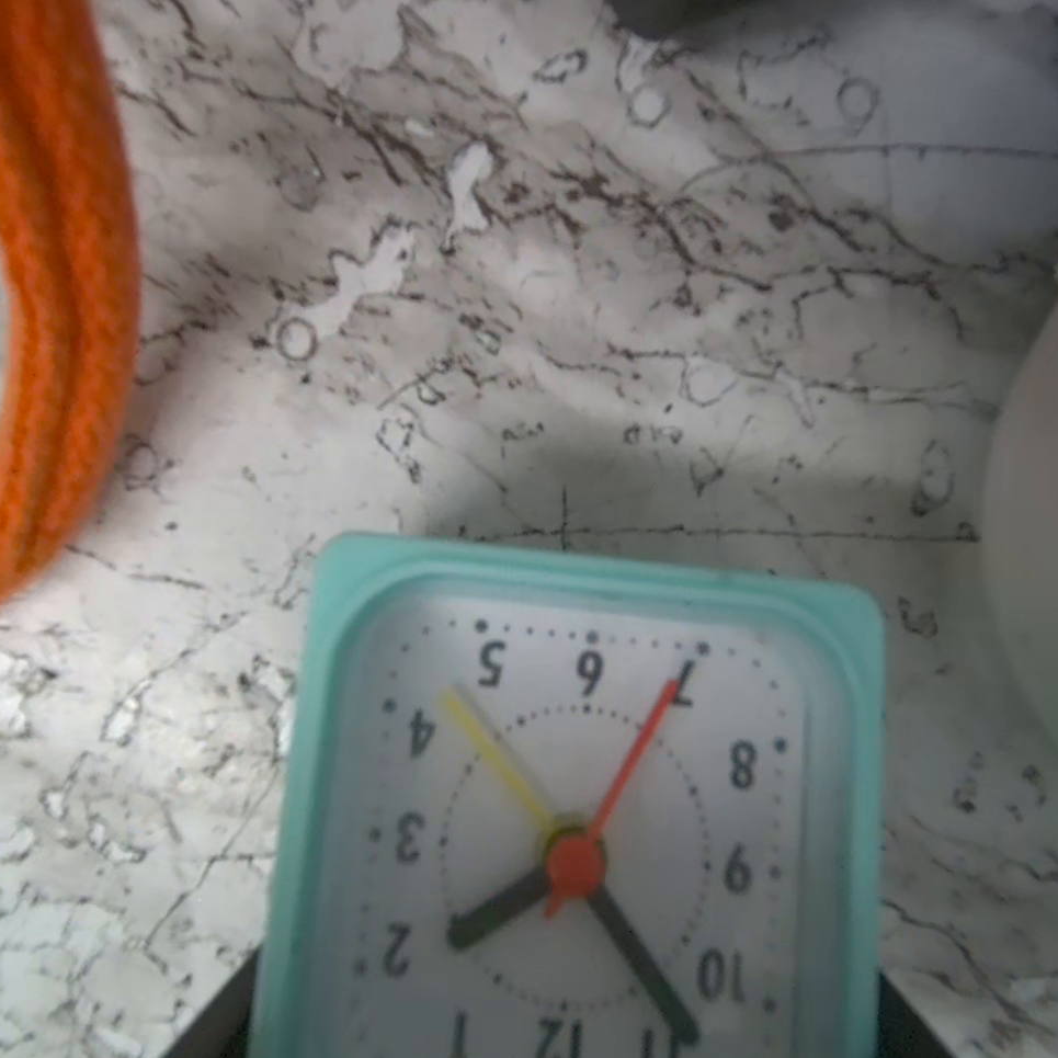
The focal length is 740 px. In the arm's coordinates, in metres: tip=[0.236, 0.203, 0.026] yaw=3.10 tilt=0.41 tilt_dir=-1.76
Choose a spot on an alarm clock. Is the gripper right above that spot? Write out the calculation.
Alarm clock: at (560, 878)
Where the gripper would land: (570, 977)
Offset right in the picture: about -0.002 m
Offset up in the picture: about 0.020 m
Picture right, in the arm's axes = (cos(yaw), sin(yaw)) = (cos(3.10), sin(3.10)) = (-0.999, 0.042)
Picture up, in the arm's axes = (-sin(yaw), cos(yaw)) = (-0.042, -0.999)
Move = offset right * picture right + offset up * picture up = -0.002 * (-0.999, 0.042) + 0.020 * (-0.042, -0.999) = (0.001, -0.020) m
Goal = tip + move = (0.236, 0.203) + (0.001, -0.020) = (0.237, 0.183) m
Length of the move = sqrt(0.001^2 + (-0.020)^2) = 0.02002 m
Lined up (within 0.02 m)? 0.02002 >= 0.02, so no
